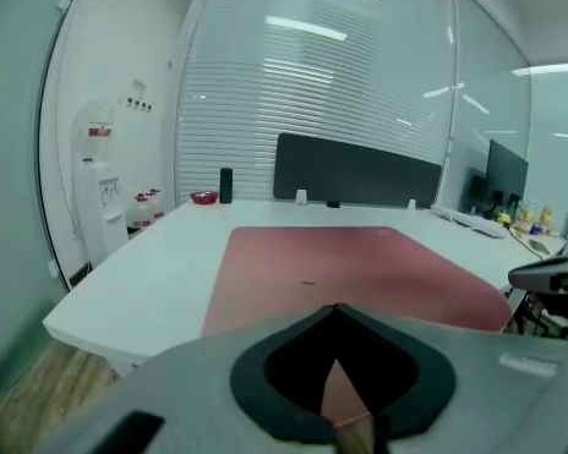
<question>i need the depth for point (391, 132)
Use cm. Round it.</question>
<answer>64 centimeters</answer>
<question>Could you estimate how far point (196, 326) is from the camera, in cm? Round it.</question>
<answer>18 centimeters</answer>
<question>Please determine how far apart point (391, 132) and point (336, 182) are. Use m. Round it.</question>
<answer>0.34 meters</answer>
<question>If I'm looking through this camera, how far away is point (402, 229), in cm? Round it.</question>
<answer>49 centimeters</answer>
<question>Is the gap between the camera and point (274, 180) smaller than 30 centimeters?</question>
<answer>No</answer>
